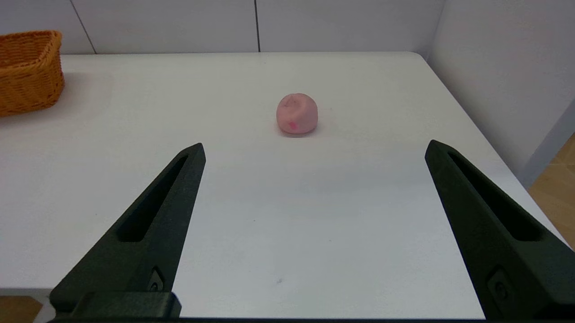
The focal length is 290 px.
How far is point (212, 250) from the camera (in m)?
0.28
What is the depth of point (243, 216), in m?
0.31
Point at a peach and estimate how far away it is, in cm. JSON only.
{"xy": [296, 114], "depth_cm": 40.6}
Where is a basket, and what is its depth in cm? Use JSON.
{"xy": [27, 71], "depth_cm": 46.3}
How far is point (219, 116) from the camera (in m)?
0.47
